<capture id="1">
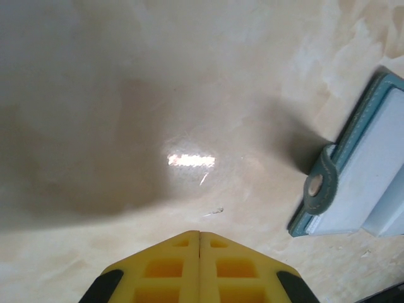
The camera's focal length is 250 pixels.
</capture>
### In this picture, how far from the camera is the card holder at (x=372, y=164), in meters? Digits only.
0.148

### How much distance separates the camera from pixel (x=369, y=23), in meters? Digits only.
0.106

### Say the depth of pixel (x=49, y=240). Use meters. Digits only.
0.090

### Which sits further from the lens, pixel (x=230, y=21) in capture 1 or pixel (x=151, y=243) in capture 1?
pixel (x=151, y=243) in capture 1

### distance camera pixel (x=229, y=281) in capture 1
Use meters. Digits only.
0.060

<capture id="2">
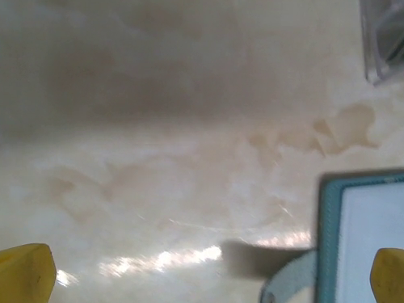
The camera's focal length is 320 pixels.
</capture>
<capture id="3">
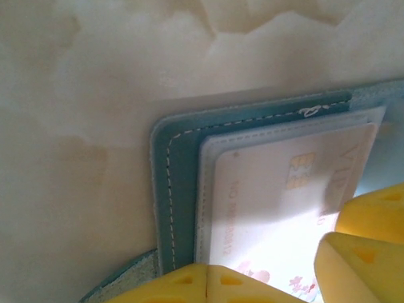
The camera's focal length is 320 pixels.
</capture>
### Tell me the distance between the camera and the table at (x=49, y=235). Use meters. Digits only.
0.073

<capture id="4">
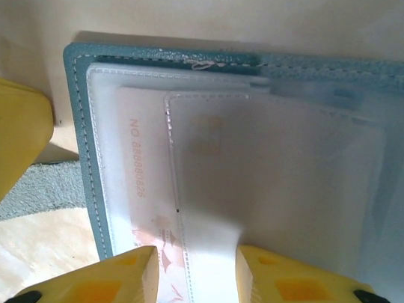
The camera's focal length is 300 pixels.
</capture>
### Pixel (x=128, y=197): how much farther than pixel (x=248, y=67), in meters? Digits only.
0.028

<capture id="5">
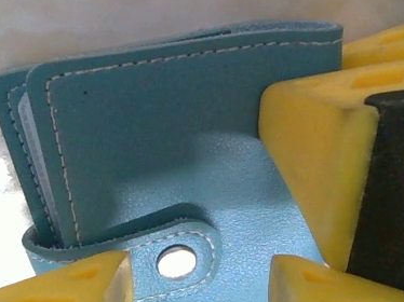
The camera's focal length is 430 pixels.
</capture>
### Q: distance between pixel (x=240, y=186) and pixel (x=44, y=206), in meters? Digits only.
0.049

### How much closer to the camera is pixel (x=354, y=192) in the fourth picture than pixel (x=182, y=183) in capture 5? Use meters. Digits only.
0.024

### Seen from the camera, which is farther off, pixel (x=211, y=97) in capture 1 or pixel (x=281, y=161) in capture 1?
pixel (x=281, y=161) in capture 1

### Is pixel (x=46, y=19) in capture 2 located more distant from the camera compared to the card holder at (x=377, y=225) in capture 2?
No.

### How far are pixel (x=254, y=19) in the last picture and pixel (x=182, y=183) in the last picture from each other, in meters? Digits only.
0.044

